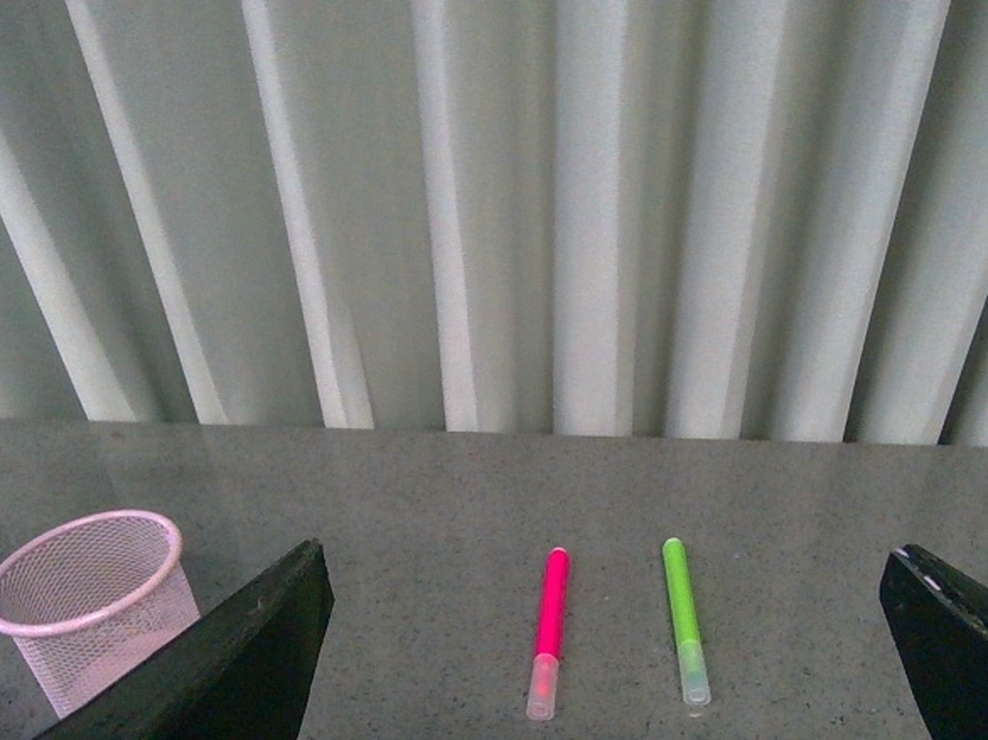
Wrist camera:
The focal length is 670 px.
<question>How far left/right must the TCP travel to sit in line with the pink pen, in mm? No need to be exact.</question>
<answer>1 mm left</answer>
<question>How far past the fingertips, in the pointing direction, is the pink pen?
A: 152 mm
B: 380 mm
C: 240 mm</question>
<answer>C</answer>
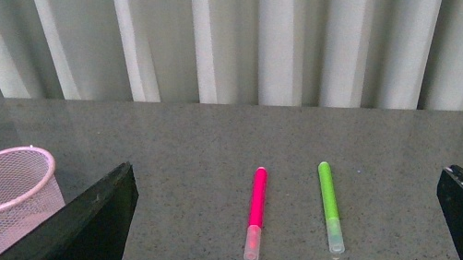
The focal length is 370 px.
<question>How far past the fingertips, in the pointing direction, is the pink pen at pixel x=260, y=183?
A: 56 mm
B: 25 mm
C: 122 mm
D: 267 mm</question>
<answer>D</answer>
